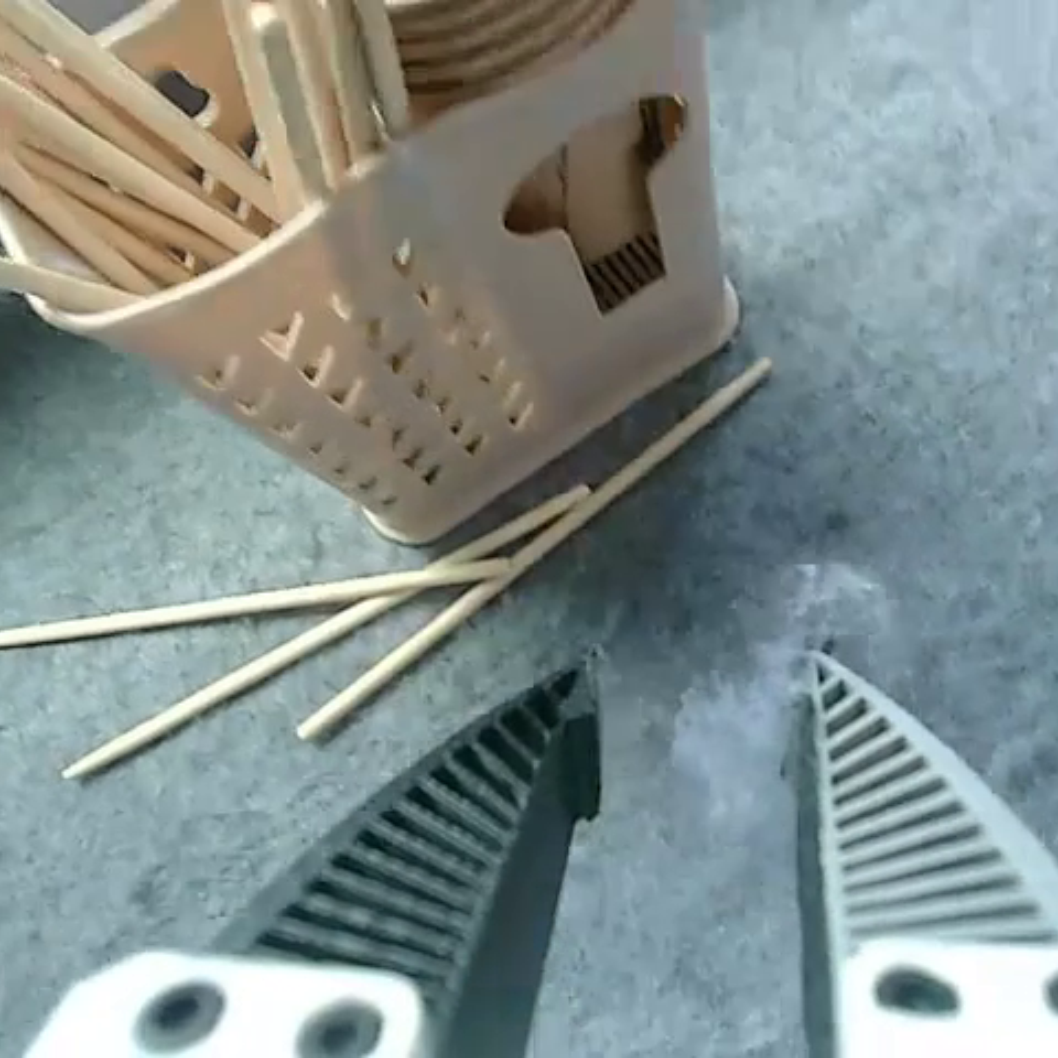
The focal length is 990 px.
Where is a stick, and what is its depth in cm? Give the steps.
Pixel: (754, 375)
Opposite edges: (303, 737), (771, 362)
Size in pixels = √((771 - 303)² + (737 - 362)²) = 600 px
Physical size ≈ 18.9 cm
Depth = focal length × physical size / size in pixels = 990 × 18.9 / 600 = 31.2 cm
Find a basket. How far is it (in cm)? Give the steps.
Pixel: (415, 340)
Opposite edges: (248, 427), (705, 56)
Size in pixels = √((705 - 248)² + (427 - 56)²) = 589 px
Physical size ≈ 13.0 cm
Depth = focal length × physical size / size in pixels = 990 × 13.0 / 589 = 21.9 cm
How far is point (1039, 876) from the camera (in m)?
0.086
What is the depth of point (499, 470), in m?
0.316
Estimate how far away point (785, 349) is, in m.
0.327
